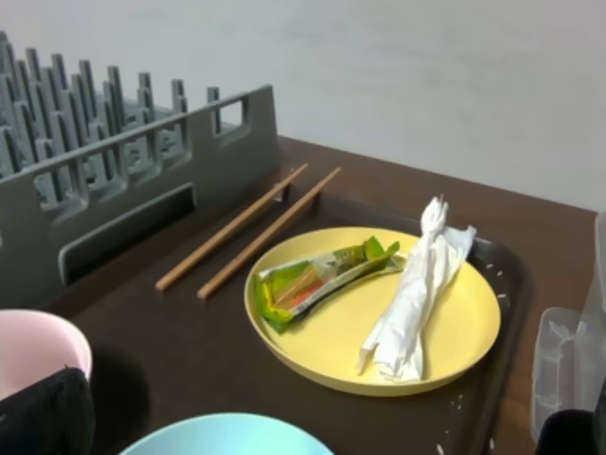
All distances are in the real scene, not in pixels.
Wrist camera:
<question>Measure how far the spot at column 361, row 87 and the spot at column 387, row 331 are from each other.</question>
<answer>Approx. 39.3 centimetres</answer>
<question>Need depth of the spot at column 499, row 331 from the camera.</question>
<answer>Approx. 36.3 centimetres</answer>
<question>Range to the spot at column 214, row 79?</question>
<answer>Approx. 73.8 centimetres</answer>
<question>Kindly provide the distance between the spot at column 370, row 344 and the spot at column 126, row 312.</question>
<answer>Approx. 17.9 centimetres</answer>
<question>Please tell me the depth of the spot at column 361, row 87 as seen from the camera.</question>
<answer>Approx. 63.0 centimetres</answer>
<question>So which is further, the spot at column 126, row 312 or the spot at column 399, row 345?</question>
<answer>The spot at column 126, row 312</answer>
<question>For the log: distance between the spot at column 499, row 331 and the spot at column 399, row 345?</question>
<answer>Approx. 10.0 centimetres</answer>
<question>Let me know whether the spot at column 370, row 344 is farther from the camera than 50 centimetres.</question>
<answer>Nope</answer>
